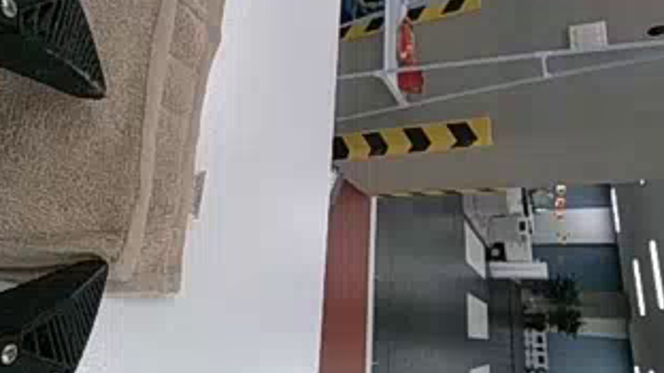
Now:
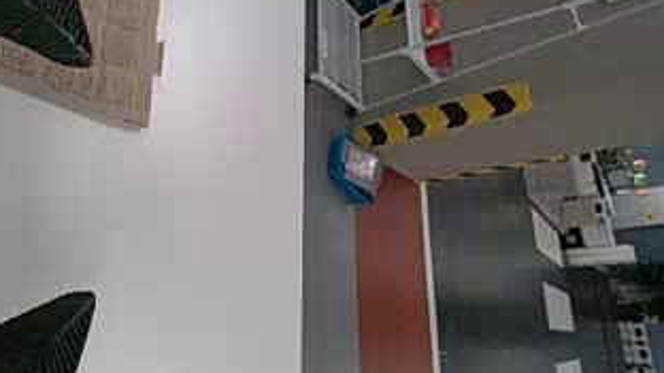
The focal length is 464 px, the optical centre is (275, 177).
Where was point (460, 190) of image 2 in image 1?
[404, 203]
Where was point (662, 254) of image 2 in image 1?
[568, 270]
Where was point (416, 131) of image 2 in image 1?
[377, 150]
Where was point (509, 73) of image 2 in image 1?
[475, 107]
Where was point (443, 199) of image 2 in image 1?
[389, 211]
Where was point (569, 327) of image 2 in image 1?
[484, 334]
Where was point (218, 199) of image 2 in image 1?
[247, 344]
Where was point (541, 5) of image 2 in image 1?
[511, 45]
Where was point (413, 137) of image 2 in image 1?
[374, 156]
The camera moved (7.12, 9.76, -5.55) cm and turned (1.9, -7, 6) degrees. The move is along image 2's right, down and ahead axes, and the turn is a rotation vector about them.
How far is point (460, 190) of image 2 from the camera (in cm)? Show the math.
Same point in image 1: (404, 203)
Lens distortion: small
With the camera's turn undone = (404, 203) rotated by (-1.9, 7, -6) degrees = (471, 203)
Parallax in y = 203 - 190 = 13 px
Pixels from centre = 203 - 177 = 26 px
Depth = (focal length * move down - pixels from centre * move ahead) / parallax = (464 * 9.76 - 26 * (-5.55)) / 13 = (4528.64 - (-144.3)) / 13 = 4672.94 / 13 = 359.5 cm
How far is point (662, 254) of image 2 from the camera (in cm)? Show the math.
Same point in image 1: (568, 270)
Lens distortion: small
With the camera's turn undone = (568, 270) rotated by (-1.9, 7, -6) degrees = (667, 258)
Parallax in x = 667 - 662 = 5 px, too small to triangulate
Depth ≈ 1107.9 cm
